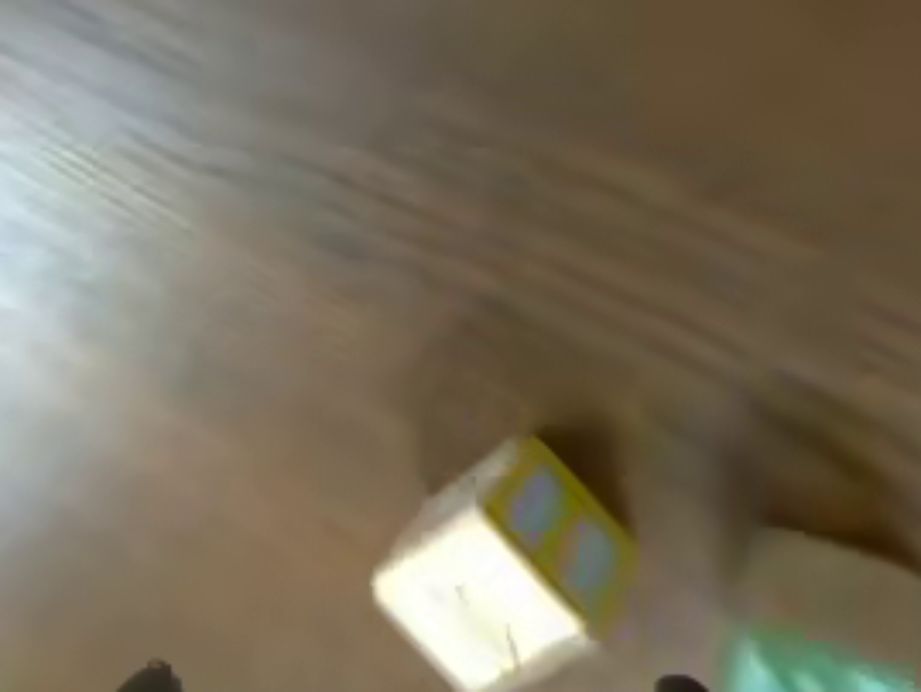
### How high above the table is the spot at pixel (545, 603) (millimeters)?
Approximately 28 mm.

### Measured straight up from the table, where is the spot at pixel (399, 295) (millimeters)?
Approximately 0 mm.

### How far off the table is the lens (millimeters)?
Approximately 175 mm.

